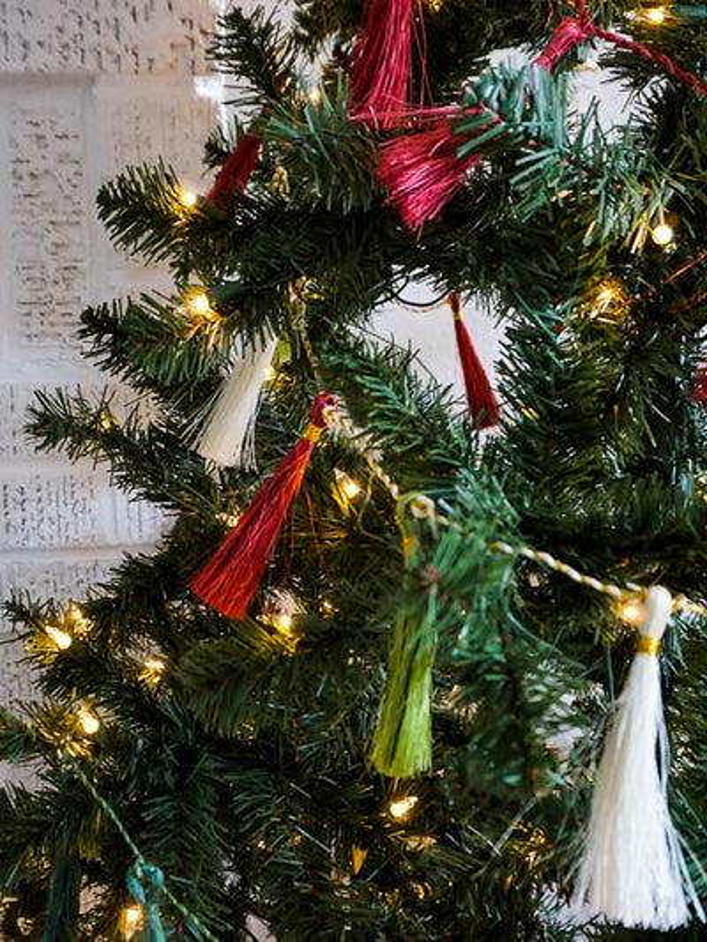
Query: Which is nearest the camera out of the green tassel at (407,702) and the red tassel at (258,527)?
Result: The green tassel.
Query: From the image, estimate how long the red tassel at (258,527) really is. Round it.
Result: 9 cm.
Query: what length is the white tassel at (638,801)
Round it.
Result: 10 cm.
